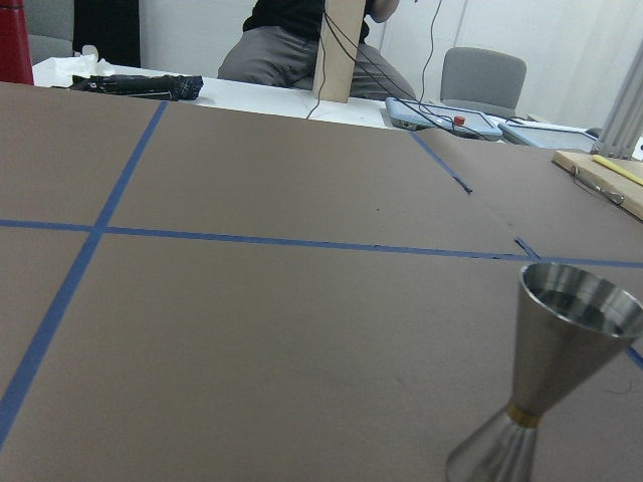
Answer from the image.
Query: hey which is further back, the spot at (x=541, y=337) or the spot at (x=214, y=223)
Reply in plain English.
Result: Probably the spot at (x=214, y=223).
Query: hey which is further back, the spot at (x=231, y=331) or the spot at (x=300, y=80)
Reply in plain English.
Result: Probably the spot at (x=300, y=80).
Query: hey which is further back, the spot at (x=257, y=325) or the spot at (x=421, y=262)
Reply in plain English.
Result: Probably the spot at (x=421, y=262).
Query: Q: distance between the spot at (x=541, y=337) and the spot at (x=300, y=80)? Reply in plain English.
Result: Roughly 1566 millimeters.
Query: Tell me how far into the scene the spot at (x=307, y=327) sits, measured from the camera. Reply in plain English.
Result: 320 millimeters.
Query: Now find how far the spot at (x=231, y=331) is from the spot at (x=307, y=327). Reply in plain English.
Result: It comes to 52 millimeters.
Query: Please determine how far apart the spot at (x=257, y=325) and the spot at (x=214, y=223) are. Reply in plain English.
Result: Looks like 142 millimeters.
